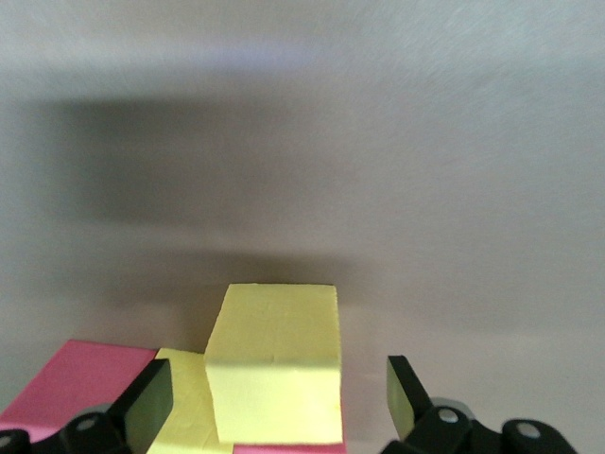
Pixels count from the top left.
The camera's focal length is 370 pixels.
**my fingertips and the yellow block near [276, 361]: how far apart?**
6 millimetres.

